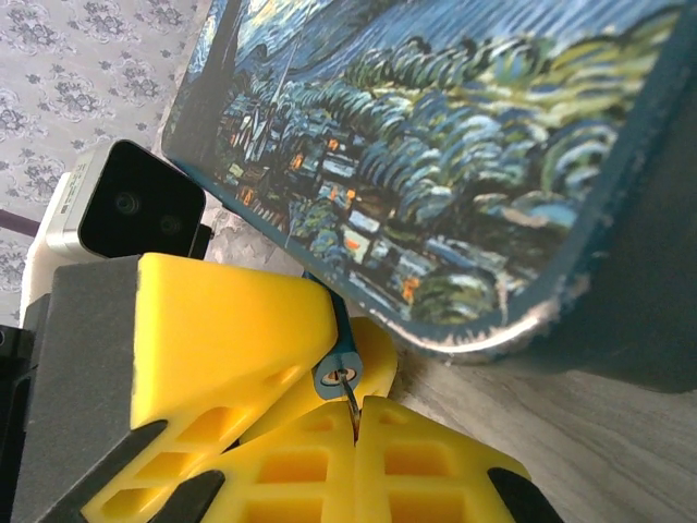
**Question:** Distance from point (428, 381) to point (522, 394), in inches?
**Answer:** 1.2 inches

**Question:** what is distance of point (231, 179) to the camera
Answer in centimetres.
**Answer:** 9.6 centimetres

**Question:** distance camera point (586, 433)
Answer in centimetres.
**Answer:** 9.6 centimetres

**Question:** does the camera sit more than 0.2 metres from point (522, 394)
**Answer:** No

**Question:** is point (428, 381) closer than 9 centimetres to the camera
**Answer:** No

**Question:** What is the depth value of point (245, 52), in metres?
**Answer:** 0.104 metres

